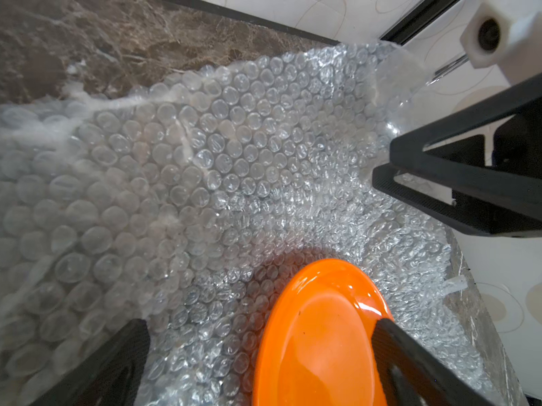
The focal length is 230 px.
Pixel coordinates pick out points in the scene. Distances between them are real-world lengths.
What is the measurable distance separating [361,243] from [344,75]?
228mm

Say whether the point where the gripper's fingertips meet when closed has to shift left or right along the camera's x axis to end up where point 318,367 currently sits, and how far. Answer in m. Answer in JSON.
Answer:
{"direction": "right", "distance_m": 0.039}

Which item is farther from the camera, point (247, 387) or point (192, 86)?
point (192, 86)

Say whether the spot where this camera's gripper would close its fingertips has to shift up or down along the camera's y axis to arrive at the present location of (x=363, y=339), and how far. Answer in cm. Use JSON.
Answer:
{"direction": "down", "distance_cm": 5.8}

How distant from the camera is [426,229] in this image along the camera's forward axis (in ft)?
1.178

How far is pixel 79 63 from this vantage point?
12.0 cm

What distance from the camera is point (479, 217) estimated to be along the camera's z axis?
0.164 m

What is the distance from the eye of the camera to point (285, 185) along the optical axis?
195mm

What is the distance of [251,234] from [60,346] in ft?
0.352

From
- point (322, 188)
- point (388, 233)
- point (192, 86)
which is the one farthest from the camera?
point (388, 233)

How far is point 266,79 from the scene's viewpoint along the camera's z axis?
0.718 feet

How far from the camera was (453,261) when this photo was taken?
0.395 m

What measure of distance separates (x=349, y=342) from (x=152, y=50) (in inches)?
9.89

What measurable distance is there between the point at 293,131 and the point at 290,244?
0.105 meters

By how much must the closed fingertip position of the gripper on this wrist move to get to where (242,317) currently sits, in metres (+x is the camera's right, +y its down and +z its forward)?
(-0.013, 0.016, 0.044)

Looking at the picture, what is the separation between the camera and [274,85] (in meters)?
0.225

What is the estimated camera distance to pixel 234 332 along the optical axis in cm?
13.5

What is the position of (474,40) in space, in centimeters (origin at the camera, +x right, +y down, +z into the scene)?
(14.1, -10.6, 16.6)

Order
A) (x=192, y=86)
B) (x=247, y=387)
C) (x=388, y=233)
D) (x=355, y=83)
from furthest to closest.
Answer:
(x=355, y=83) → (x=388, y=233) → (x=192, y=86) → (x=247, y=387)

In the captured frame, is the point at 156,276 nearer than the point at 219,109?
Yes

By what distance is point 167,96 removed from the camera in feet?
0.486

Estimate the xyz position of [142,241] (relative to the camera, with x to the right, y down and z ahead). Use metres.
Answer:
(-0.068, 0.019, 0.116)

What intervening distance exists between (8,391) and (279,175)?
0.580 feet

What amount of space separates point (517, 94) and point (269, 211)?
0.143 m

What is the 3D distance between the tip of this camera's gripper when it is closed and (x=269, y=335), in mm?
41

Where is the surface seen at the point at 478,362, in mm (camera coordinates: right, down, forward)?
(298, 215, 342)

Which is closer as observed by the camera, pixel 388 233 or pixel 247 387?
pixel 247 387
